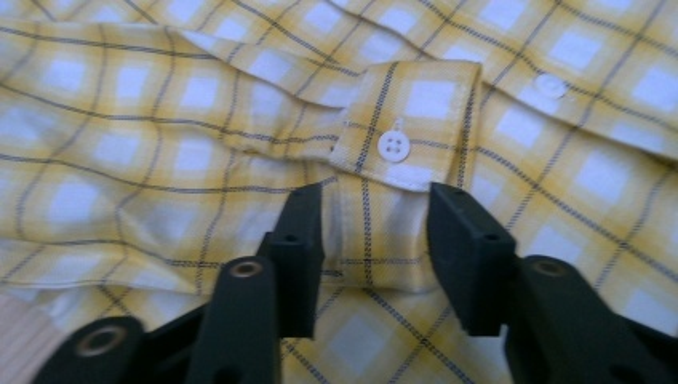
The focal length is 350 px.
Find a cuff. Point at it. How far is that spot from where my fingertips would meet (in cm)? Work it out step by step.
Where the fingertips would meet: at (368, 215), depth ~ 11.4 cm
Cuff: at (408, 132), depth ~ 11.4 cm
Ahead = object depth - fingertip depth = 11.4 - 11.4 = 0.0 cm
Right of the fingertips ~ 1.3 cm
Down from the fingertips ~ -2.7 cm
Total distance = sqrt(ahead**2 + right**2 + down**2) = sqrt(0.0**2 + 1.3**2 + (-2.7)**2) = 3.0 cm
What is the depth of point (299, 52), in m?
0.142
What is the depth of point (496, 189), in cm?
11.5
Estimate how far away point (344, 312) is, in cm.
11.3
